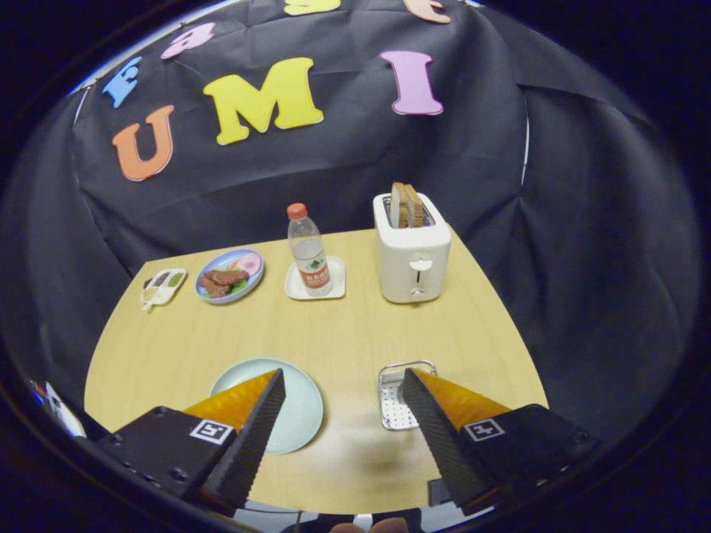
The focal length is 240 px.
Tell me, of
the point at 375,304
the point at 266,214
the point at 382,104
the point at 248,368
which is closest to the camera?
the point at 248,368

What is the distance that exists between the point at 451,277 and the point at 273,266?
44.5 centimetres

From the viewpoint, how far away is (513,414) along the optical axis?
6.3cm

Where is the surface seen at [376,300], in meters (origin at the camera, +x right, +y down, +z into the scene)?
(0.044, 0.080, 0.490)

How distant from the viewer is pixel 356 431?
275 mm

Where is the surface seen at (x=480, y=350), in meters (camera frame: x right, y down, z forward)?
(0.230, 0.174, 0.367)

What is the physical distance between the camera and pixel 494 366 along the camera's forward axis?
13.19 inches

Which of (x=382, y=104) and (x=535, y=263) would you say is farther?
(x=535, y=263)

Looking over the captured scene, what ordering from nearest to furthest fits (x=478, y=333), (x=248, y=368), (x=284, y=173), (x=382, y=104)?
(x=248, y=368), (x=478, y=333), (x=382, y=104), (x=284, y=173)

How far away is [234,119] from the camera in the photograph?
0.514 meters

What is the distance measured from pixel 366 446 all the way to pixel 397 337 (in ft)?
0.759

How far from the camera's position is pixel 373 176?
27.36 inches

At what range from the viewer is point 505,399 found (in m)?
0.279

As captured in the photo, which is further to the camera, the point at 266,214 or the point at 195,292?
the point at 266,214

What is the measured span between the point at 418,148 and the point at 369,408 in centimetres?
76.0

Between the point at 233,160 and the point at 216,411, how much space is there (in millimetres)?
770

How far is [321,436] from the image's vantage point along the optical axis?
0.885 ft

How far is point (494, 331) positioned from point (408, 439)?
28.0cm

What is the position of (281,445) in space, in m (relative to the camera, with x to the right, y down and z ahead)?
(-0.111, 0.315, 0.249)

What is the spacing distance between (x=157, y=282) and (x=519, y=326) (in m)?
1.321

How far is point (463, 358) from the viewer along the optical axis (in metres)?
0.361

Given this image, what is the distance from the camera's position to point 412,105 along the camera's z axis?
0.522 m
